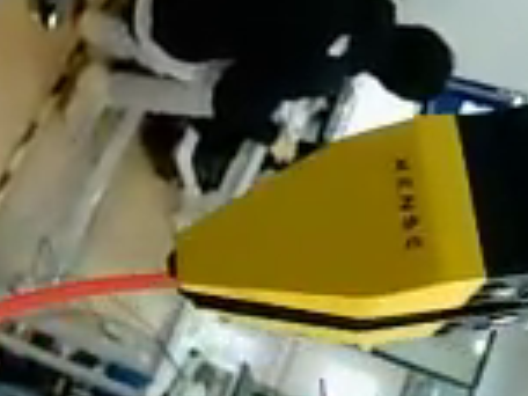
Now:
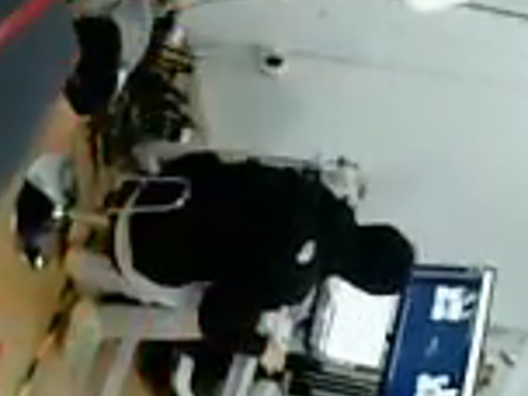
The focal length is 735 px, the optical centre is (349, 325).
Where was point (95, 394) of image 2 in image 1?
[93, 160]
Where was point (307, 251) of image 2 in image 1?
[339, 45]
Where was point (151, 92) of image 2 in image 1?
out of view
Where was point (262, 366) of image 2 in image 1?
[271, 155]
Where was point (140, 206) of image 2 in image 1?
out of view
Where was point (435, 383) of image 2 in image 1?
hidden
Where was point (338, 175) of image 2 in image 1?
out of view
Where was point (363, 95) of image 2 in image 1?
out of view
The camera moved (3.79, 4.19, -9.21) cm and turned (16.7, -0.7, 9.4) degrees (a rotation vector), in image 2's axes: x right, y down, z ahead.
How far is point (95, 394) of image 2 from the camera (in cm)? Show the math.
In image 1: (93, 160)
Lens distortion: too large to triangulate
Depth ≈ 286.9 cm
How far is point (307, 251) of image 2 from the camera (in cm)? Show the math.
In image 1: (339, 45)
Lens distortion: too large to triangulate
Depth ≈ 192.8 cm
